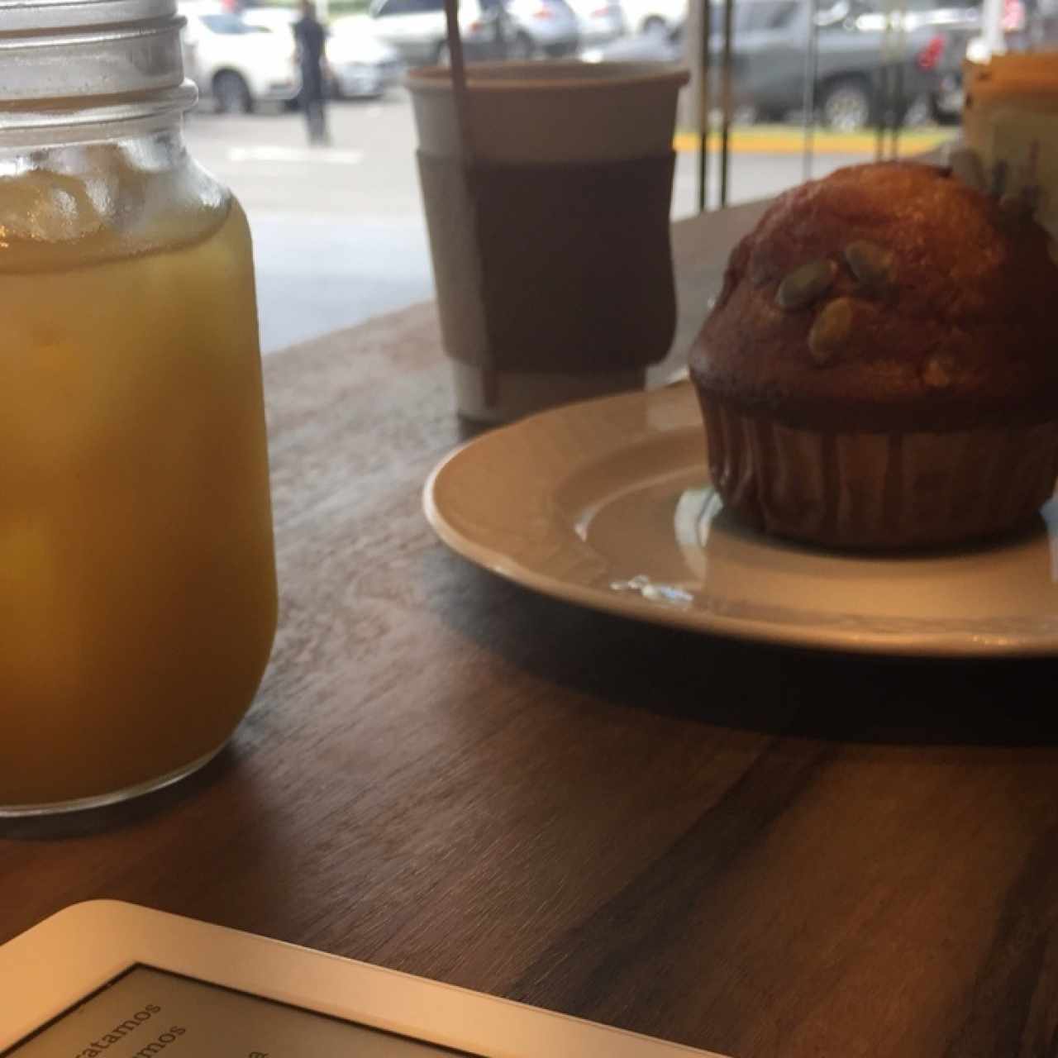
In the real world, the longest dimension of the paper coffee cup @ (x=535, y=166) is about eleven centimetres.
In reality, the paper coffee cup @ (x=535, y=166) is seven centimetres wide.
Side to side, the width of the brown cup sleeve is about eight centimetres.
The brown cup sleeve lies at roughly sixty-four centimetres from the camera.
